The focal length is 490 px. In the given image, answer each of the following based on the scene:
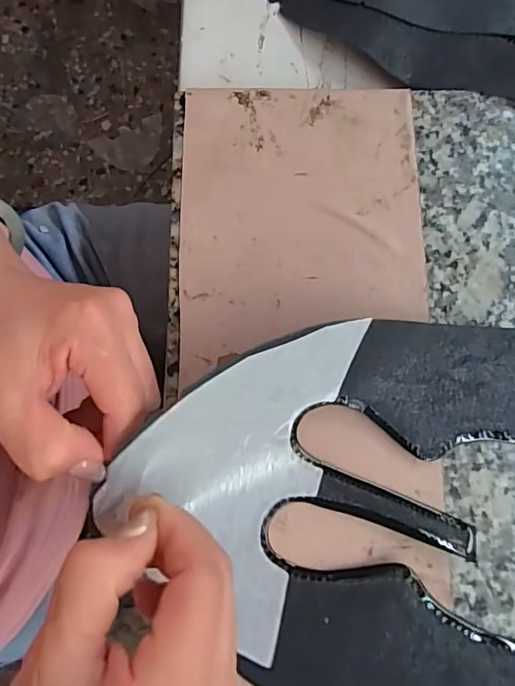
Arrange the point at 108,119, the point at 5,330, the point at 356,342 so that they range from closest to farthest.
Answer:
the point at 5,330 < the point at 356,342 < the point at 108,119

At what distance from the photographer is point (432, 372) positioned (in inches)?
10.76

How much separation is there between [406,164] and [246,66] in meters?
0.137

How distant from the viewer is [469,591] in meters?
0.277

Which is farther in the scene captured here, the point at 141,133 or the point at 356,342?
the point at 141,133

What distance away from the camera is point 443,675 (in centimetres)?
27.2

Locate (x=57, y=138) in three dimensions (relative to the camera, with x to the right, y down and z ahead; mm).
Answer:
(-448, -466, 1038)

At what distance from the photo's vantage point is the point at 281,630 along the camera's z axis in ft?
0.901

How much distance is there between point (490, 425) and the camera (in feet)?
0.914

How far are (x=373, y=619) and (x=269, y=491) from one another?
8.1 cm

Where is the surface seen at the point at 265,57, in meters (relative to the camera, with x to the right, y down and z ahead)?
(0.005, -0.208, 0.319)

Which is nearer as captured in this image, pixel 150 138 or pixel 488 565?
pixel 488 565

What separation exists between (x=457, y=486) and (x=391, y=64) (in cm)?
26.7

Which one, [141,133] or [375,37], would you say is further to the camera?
[141,133]

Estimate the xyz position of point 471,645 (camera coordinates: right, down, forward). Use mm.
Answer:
(109, 147, 273)

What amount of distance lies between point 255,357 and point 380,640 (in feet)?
0.526

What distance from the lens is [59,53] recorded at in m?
1.047

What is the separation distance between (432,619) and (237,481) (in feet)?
0.397

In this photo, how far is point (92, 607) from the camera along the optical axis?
186 millimetres

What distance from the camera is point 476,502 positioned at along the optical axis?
279 mm

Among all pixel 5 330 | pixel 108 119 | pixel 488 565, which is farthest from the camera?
pixel 108 119

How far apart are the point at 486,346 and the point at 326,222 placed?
11.6 centimetres

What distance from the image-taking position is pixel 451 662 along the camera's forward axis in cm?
27.2
